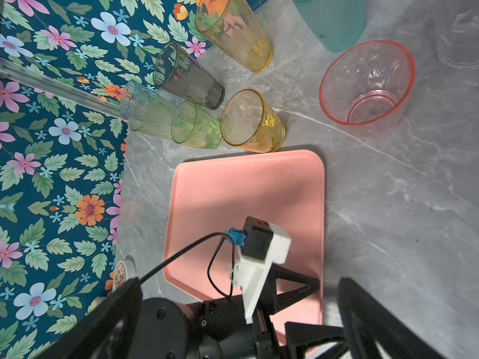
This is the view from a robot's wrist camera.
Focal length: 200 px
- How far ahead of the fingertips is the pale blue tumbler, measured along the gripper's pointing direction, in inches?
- Roughly 9.7 inches ahead of the tips.
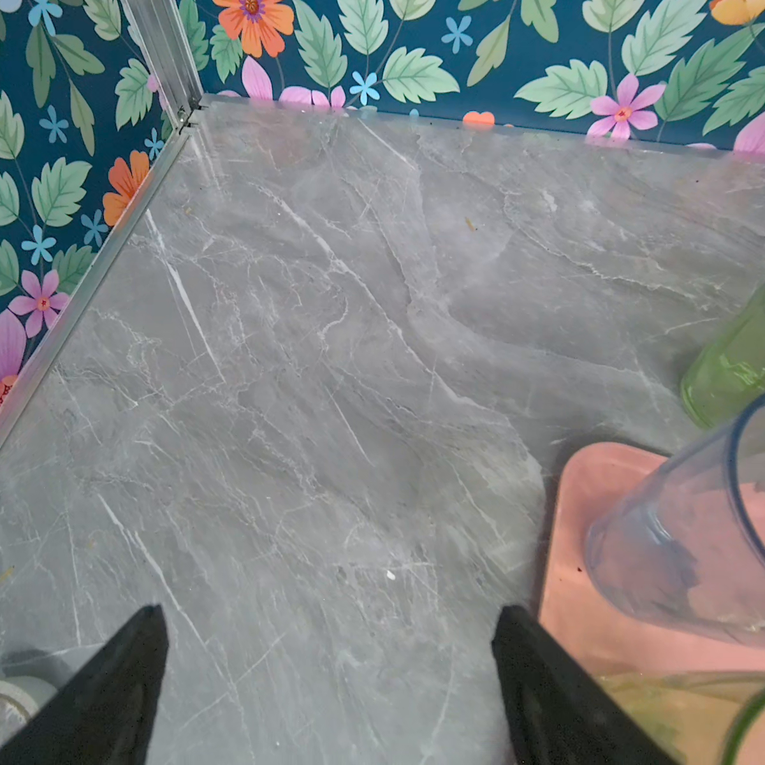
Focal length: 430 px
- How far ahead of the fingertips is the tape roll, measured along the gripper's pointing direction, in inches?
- Roughly 3.1 inches ahead of the tips.
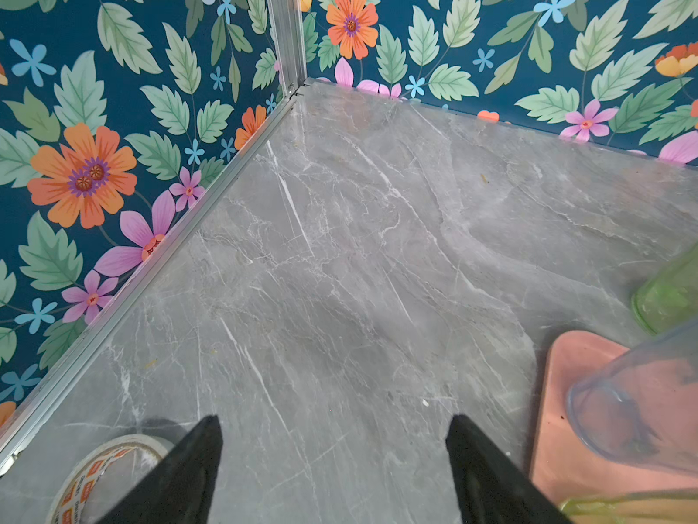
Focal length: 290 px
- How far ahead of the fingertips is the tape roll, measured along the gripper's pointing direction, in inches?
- Roughly 2.6 inches ahead of the tips.
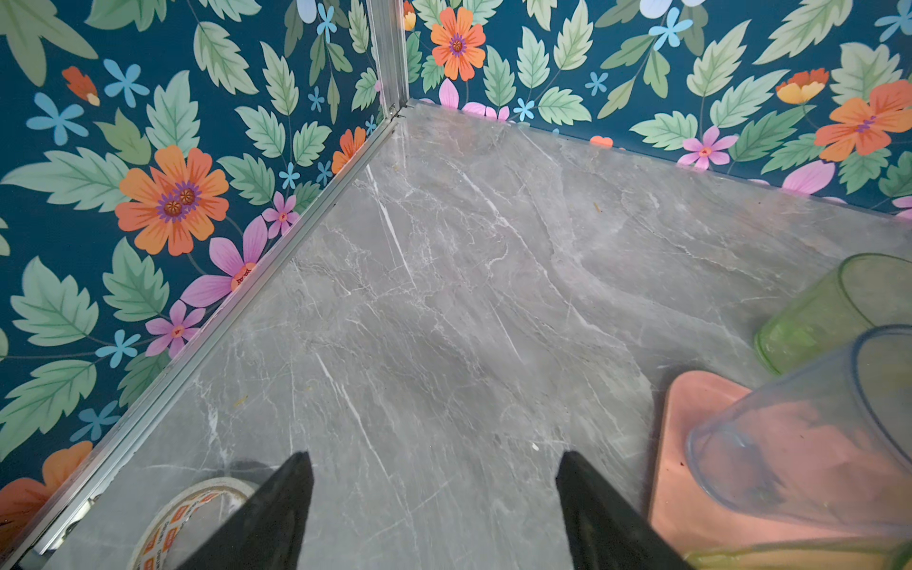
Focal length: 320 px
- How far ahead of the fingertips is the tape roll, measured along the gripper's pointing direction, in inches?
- Roughly 2.8 inches ahead of the tips.
